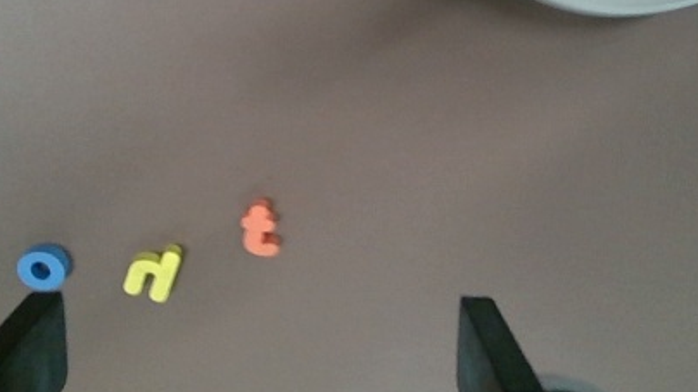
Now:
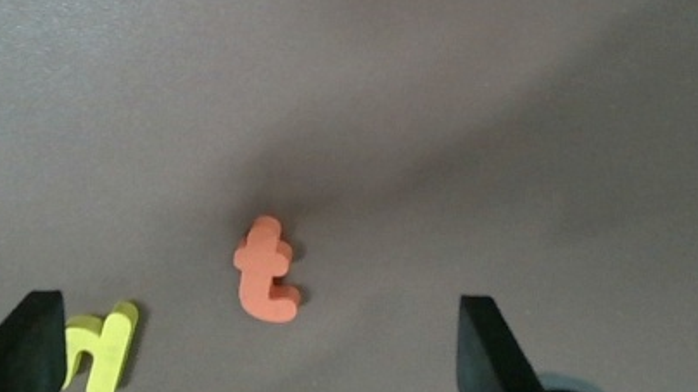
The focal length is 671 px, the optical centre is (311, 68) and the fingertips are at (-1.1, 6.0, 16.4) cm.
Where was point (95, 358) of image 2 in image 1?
[156, 276]
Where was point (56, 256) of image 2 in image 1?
[127, 216]
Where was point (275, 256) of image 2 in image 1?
[265, 220]
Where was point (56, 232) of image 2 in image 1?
[129, 204]
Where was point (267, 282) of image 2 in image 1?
[260, 234]
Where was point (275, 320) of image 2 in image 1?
[265, 255]
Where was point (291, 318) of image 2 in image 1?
[274, 254]
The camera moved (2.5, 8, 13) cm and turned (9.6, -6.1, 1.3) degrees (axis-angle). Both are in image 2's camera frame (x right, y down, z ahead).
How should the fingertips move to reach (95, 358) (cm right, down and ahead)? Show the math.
Match in image 1: (156, 276)
Lens distortion: small
Without the rotation = (156, 276) rotated by (-9.6, 6.1, -1.3) degrees = (228, 405)
Shift in x = 228 − 95 = 133 px
Pixels from centre = 228 − 311 = -83 px
Depth = (focal length × move right − pixels from centre × move ahead) / shift = (671 × 2.5 − (-83) × 13) / 133 = (1677.5 − (-1079)) / 133 = 2756.5 / 133 = 20.7 cm
Right of the camera ≈ -6.8 cm
Down from the camera ≈ 9.1 cm
Offset = (right, down, depth) − fingertips = (-6.8, 9.1, 20.7) − (-1.1, 6.0, 16.4) = (-5.7, 3.1, 4.3) cm
Between the fingers? no
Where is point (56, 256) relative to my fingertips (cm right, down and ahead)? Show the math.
Match in image 1: (127, 216)
Lens distortion: small
Without the rotation = (127, 216) rotated by (-9.6, 6.1, -1.3) degrees = (199, 338)
Shift in x = 199 − 56 = 143 px
Pixels from centre = 199 − 311 = -112 px
Depth = (focal length × move right − pixels from centre × move ahead) / shift = (671 × 2.5 − (-112) × 13) / 143 = (1677.5 − (-1456)) / 143 = 3133.5 / 143 = 21.9 cm
Right of the camera = (x − centre x) × depth / focal length = (56 − 311) × 21.9 / 671 = -8.3 cm
Down from the camera = (y − centre y) × depth / focal length = (256 − 68) × 21.9 / 671 = 6.1 cm
Offset = (right, down, depth) − fingertips = (-8.3, 6.1, 21.9) − (-1.1, 6.0, 16.4) = (-7.2, 0.1, 5.5) cm
Between the fingers? no
